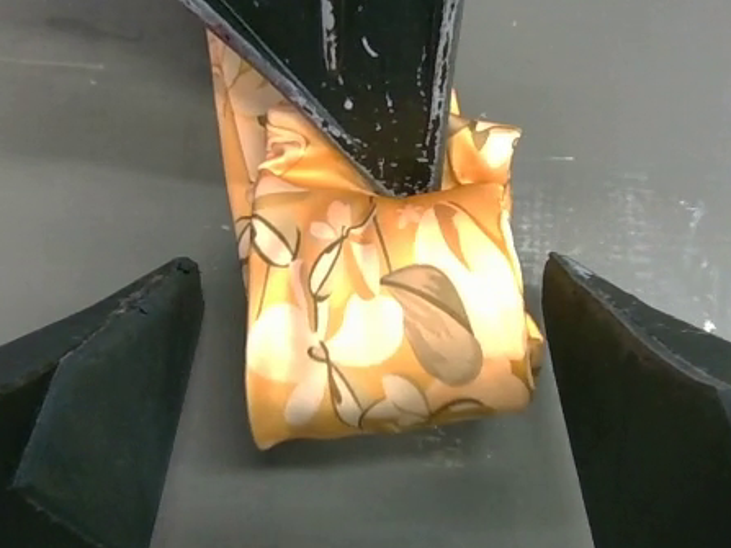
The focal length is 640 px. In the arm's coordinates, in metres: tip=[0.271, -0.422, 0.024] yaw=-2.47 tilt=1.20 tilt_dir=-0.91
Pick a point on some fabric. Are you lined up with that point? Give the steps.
Fabric: at (391, 324)
Spot straight below the gripper: (368, 272)
Gap right in the image ≈ 0.004 m
Gap up in the image ≈ -0.016 m
Image right, in the arm's axes = (cos(yaw), sin(yaw)) = (cos(-2.47), sin(-2.47)) = (-0.783, -0.622)
Image up, in the arm's axes = (-sin(yaw), cos(yaw)) = (0.622, -0.783)
Move = gap right × image right + gap up × image up = 0.004 × (-0.783, -0.622) + (-0.016) × (0.622, -0.783) = (-0.013, 0.010) m
Target = tip + move = (0.271, -0.422) + (-0.013, 0.010) = (0.258, -0.412) m
Length of the move = √((-0.013)² + 0.010²) = 0.016 m
Lined up (within 0.02 m)? 0.016 < 0.02, so yes
